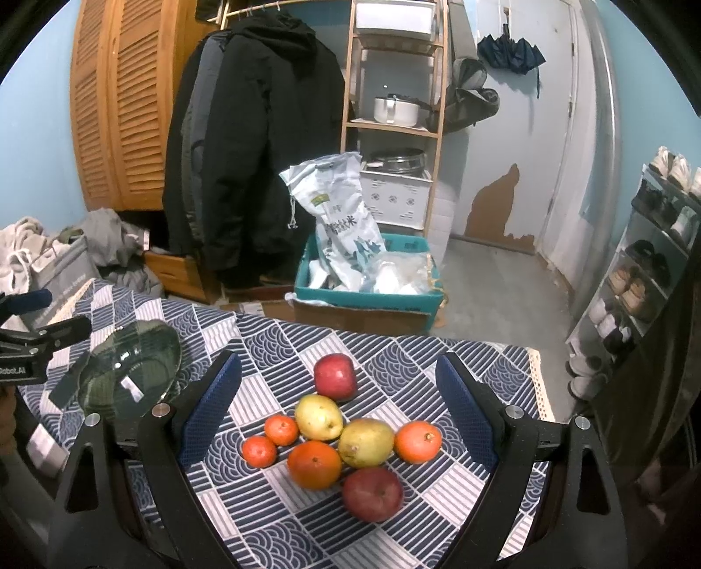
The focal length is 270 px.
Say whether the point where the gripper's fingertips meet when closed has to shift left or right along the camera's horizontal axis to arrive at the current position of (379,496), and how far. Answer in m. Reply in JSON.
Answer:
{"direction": "right", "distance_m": 0.042}

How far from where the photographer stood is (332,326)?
66.5 cm

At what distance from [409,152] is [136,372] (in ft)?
3.263

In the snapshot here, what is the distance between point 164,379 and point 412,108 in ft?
3.040

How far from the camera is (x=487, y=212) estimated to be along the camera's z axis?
1489mm

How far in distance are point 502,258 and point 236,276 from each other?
4.989 feet

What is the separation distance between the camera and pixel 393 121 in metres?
0.699

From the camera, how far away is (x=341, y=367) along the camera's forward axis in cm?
35.8

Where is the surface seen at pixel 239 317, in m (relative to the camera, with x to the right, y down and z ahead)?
(-0.185, 0.064, 0.480)

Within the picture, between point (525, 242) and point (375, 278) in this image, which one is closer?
point (375, 278)

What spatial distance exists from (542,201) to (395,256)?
1456 millimetres

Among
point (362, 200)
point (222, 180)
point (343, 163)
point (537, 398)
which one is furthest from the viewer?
point (362, 200)

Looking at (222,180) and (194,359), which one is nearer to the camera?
(194,359)

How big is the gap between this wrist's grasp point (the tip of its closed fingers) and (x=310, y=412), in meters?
0.219

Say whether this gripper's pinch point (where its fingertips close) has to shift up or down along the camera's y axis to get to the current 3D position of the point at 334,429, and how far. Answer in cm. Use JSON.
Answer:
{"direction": "down", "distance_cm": 14.4}

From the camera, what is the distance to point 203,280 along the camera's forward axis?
3.145 feet

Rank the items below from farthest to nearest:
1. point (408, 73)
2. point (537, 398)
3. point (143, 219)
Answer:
point (143, 219), point (408, 73), point (537, 398)

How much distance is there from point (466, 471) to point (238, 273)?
913 millimetres

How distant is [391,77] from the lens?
799 millimetres

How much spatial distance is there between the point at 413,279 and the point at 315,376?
370 mm

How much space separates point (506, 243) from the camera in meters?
1.568

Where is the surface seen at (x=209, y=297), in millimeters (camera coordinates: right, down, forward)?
(-529, 58, 1014)

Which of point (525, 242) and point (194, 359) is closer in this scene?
point (194, 359)

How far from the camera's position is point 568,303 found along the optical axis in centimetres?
113.8

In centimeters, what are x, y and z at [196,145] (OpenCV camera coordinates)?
(-37.2, -35.7, 56.7)

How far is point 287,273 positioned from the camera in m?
1.008

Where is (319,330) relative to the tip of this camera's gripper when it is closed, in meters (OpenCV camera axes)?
(-0.035, 0.045, 0.333)
